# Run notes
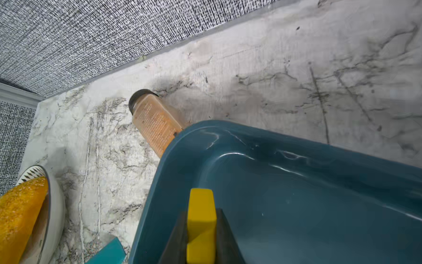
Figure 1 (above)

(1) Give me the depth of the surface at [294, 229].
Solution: The z-distance from the camera to the surface at [294, 229] is 14 centimetres.
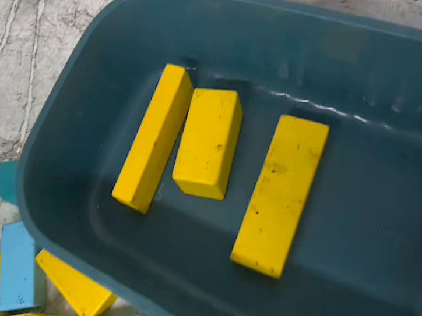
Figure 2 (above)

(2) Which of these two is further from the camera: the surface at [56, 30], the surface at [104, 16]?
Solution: Seen from the camera, of the surface at [56, 30] and the surface at [104, 16] the further one is the surface at [56, 30].
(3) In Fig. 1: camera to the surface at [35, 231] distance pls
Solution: Looking through the camera, the surface at [35, 231] is about 30 centimetres away.
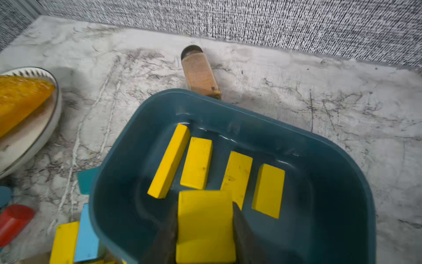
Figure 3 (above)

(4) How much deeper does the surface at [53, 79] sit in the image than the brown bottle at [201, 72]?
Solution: In this image, the surface at [53, 79] is behind the brown bottle at [201, 72] by roughly 3 centimetres.
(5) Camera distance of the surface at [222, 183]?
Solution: In this image, the depth of the surface at [222, 183] is roughly 20 centimetres.
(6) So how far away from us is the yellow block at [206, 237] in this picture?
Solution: The yellow block at [206, 237] has a depth from the camera of 7 centimetres.
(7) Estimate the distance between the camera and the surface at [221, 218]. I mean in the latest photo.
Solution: The distance from the camera to the surface at [221, 218] comes out to 8 centimetres.
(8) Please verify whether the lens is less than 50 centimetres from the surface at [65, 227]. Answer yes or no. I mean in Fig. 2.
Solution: Yes
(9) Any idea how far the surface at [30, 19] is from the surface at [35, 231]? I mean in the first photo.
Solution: The segment joining the surface at [30, 19] and the surface at [35, 231] has a length of 37 centimetres.
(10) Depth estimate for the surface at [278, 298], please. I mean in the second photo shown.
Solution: In camera coordinates, the surface at [278, 298] has a depth of 23 centimetres.
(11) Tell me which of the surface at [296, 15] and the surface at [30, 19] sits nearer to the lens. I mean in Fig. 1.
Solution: Between the surface at [30, 19] and the surface at [296, 15], the nearer to the camera turns out to be the surface at [296, 15].
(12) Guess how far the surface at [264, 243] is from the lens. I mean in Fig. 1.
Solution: Along the camera's viewing axis, the surface at [264, 243] is 15 centimetres out.
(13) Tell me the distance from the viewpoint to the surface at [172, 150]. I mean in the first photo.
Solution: The picture puts the surface at [172, 150] at a depth of 13 centimetres.
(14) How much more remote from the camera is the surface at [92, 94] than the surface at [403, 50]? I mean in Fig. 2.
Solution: The camera's distance to the surface at [92, 94] is greater than its distance to the surface at [403, 50] by 5 centimetres.
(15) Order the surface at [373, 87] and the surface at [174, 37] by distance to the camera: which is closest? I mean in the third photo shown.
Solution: Between the surface at [174, 37] and the surface at [373, 87], the nearer to the camera turns out to be the surface at [373, 87].
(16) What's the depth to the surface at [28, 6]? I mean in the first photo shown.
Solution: The estimated depth of the surface at [28, 6] from the camera is 23 centimetres.
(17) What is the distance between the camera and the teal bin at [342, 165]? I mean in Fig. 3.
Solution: The picture puts the teal bin at [342, 165] at a depth of 14 centimetres.
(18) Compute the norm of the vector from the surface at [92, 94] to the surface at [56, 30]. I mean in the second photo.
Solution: The vector from the surface at [92, 94] to the surface at [56, 30] has a length of 13 centimetres.
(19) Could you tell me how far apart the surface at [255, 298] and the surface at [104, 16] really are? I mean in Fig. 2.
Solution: The surface at [255, 298] and the surface at [104, 16] sit about 18 centimetres from each other.
